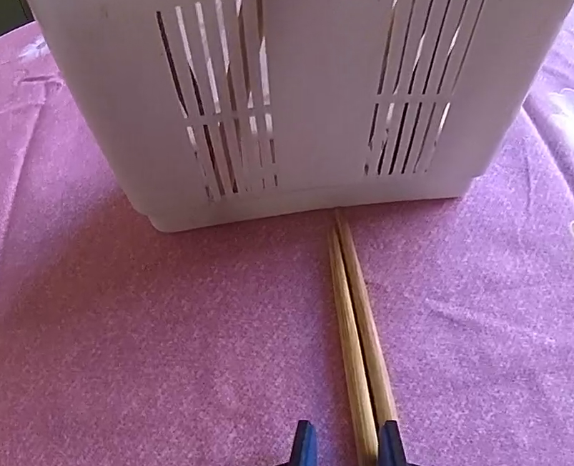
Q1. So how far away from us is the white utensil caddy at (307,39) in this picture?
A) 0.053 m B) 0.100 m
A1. B

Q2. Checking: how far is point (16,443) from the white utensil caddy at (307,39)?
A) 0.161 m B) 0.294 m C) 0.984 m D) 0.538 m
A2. A

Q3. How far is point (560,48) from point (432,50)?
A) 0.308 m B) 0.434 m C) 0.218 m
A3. C

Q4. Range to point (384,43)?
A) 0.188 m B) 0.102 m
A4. B

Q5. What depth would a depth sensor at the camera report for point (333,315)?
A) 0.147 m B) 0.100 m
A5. A

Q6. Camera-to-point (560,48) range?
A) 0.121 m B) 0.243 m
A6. B

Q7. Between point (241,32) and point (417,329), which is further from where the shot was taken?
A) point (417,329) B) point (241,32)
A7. A

